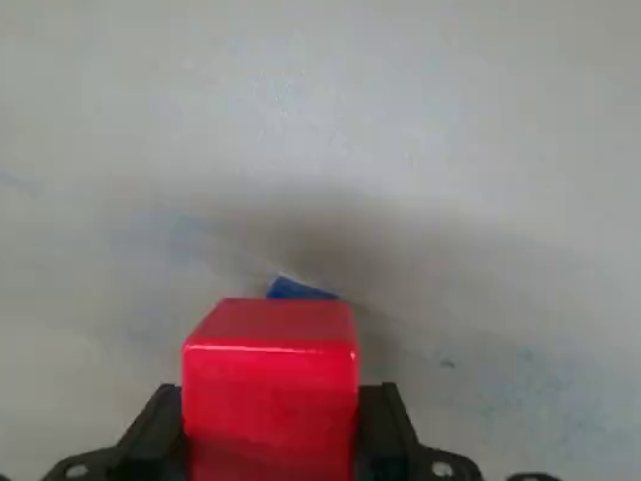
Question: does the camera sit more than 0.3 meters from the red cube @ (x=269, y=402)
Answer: no

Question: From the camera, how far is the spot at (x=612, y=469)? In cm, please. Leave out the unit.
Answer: 23.6

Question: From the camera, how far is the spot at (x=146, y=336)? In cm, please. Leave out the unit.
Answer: 23.3

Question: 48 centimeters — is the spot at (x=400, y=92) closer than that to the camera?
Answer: yes

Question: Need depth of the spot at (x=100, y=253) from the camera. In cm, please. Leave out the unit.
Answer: 22.8

